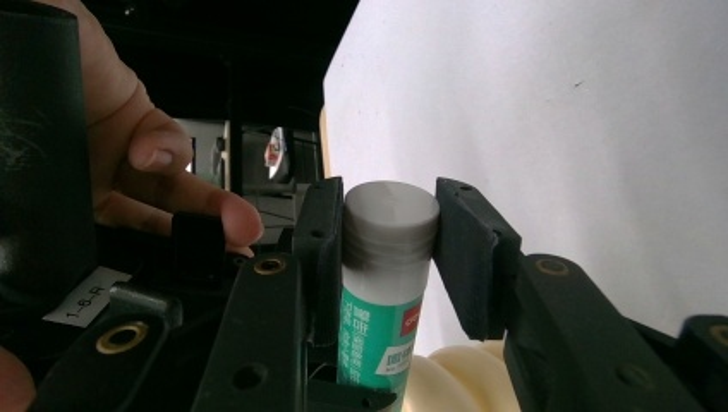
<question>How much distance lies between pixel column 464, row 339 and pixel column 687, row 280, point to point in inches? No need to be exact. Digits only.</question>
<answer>6</answer>
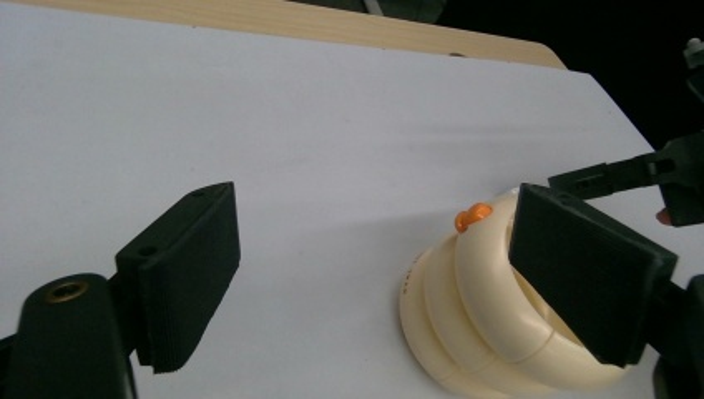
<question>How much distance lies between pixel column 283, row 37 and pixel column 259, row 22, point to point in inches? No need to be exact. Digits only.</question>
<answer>2</answer>
